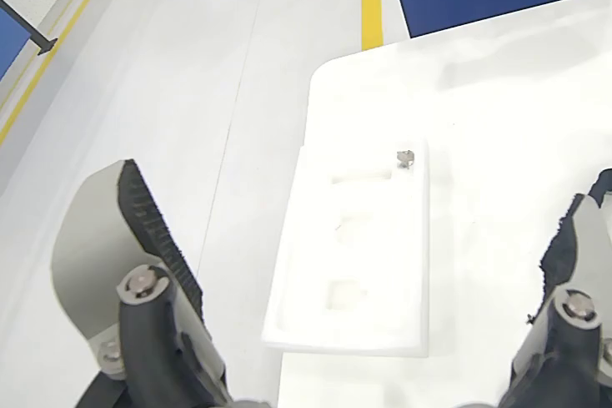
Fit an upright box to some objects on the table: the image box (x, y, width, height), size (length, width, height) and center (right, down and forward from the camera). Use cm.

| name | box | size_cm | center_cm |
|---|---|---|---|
| white foam tray | [263, 139, 166, 217] | [29.5, 20.3, 4.4] | [6.6, 4.7, 55.2] |

